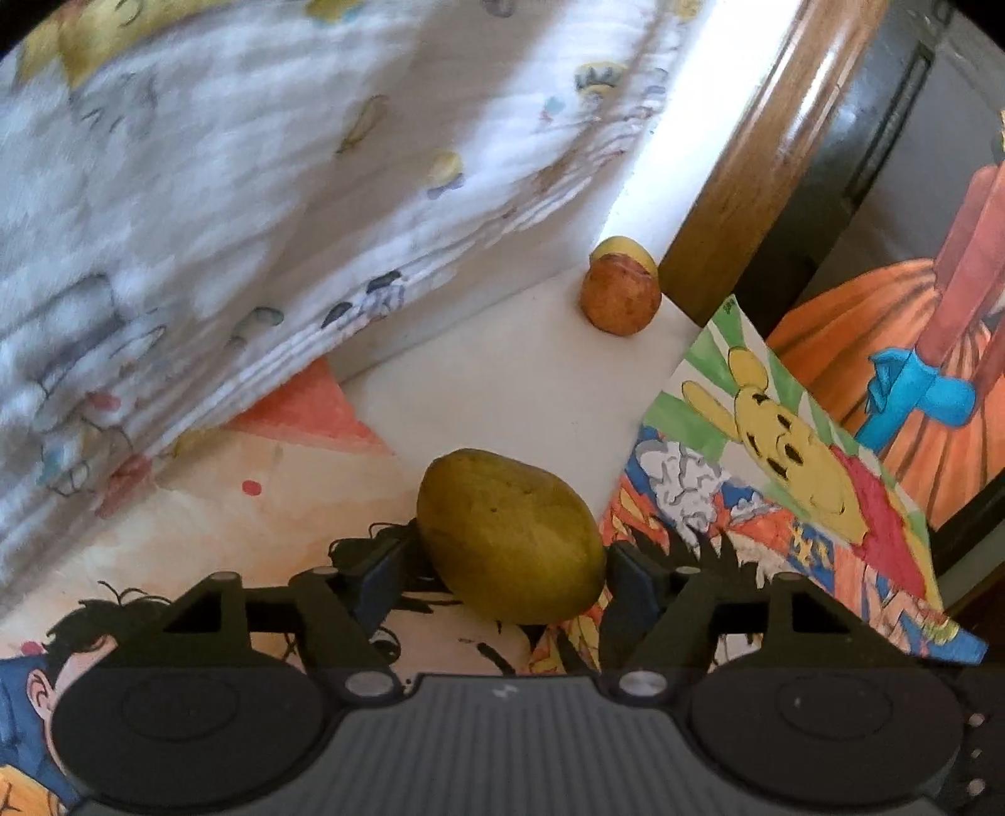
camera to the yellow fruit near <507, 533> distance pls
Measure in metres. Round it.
about 0.12 metres

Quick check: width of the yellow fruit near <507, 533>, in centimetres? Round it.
about 6 centimetres

